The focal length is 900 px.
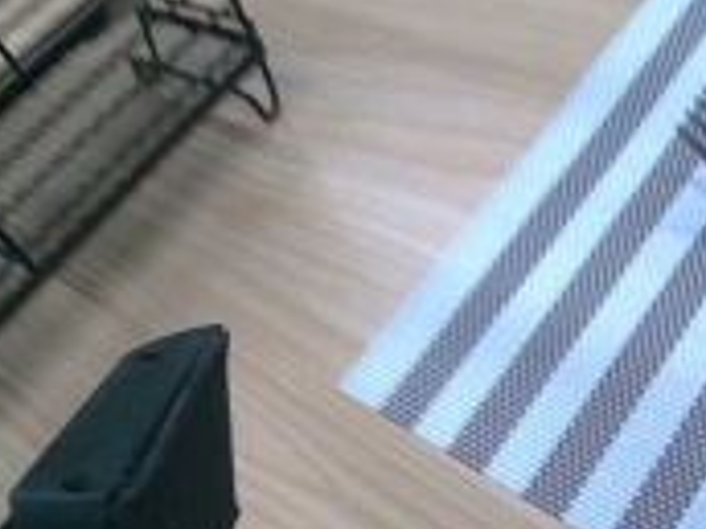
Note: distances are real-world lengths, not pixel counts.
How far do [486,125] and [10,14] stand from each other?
0.246 metres

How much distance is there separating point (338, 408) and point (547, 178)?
0.303 feet

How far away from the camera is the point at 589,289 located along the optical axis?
23.4 centimetres

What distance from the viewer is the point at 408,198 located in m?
0.274

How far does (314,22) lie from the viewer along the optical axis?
34.5 centimetres

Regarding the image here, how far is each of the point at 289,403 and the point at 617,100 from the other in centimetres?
13.6

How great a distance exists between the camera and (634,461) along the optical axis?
7.94 inches

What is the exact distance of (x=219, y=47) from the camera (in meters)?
0.349

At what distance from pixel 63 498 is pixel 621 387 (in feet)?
0.565

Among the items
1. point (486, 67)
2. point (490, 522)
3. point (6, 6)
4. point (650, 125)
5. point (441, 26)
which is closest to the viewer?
point (490, 522)

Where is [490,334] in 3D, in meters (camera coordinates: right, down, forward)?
(0.037, 0.019, 0.235)

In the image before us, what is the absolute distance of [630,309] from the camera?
22.7 cm

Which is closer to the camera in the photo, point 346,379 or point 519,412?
point 519,412

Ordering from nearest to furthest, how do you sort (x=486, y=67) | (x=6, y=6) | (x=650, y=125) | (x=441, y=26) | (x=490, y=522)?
(x=490, y=522), (x=650, y=125), (x=486, y=67), (x=441, y=26), (x=6, y=6)

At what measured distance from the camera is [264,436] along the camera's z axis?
237 millimetres

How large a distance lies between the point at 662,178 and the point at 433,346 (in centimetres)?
8.2

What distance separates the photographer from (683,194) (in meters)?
0.244

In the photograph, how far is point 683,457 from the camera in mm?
199

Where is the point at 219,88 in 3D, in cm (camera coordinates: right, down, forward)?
(-4.1, -5.5, 28.8)

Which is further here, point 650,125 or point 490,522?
point 650,125

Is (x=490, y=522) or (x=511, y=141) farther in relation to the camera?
(x=511, y=141)

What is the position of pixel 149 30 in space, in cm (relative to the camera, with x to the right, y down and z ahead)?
(-7.8, -9.0, 35.7)

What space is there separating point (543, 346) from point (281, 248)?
0.299 ft
